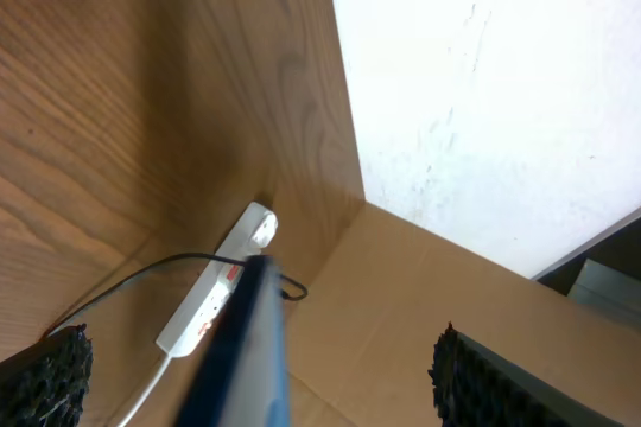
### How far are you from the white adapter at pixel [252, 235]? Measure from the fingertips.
Roughly 14.3 inches.

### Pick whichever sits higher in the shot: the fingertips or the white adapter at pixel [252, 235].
The white adapter at pixel [252, 235].

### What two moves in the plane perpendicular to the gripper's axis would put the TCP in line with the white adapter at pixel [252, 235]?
Left by 0.7 inches / down by 6.0 inches.

